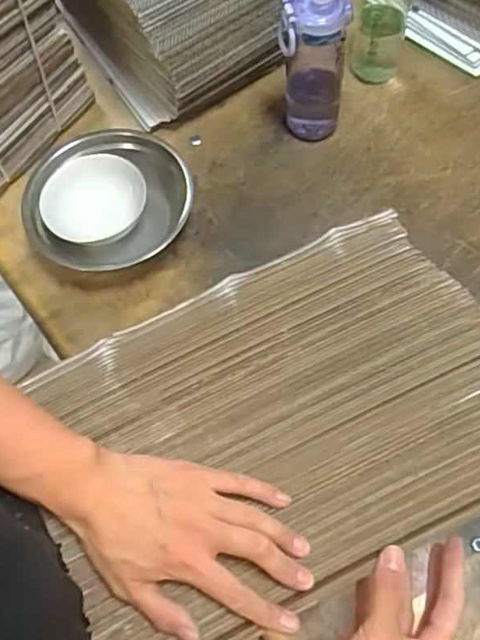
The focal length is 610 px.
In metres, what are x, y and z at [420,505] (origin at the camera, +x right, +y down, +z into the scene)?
(0.131, 0.133, 0.443)

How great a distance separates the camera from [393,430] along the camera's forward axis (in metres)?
0.464

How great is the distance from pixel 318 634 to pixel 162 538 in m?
0.294

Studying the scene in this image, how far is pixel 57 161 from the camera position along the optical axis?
2.675ft

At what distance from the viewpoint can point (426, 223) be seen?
2.621 feet

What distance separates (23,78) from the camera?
76.7 centimetres

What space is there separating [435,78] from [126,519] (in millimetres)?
792

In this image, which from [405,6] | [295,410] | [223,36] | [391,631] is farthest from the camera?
[405,6]

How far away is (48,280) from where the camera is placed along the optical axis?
807 millimetres

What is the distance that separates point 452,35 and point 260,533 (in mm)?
811

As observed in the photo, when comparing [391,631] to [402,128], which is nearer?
[391,631]

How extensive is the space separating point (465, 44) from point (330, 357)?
65.5cm

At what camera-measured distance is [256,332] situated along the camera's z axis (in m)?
0.503

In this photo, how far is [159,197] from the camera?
2.695 feet

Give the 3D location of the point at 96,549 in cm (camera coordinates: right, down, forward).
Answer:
(-9.5, 15.3, 42.0)

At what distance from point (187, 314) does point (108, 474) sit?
150mm

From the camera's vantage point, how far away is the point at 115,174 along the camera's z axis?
2.655 feet

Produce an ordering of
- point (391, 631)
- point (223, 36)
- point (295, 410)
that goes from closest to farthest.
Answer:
point (391, 631) → point (295, 410) → point (223, 36)

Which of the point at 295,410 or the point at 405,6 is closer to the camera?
the point at 295,410

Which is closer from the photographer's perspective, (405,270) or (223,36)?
(405,270)

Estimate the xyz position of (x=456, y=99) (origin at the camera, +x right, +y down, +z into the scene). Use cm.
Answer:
(32.4, -33.1, 88.2)

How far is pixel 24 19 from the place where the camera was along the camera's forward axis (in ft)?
2.309

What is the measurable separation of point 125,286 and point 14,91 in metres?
0.281
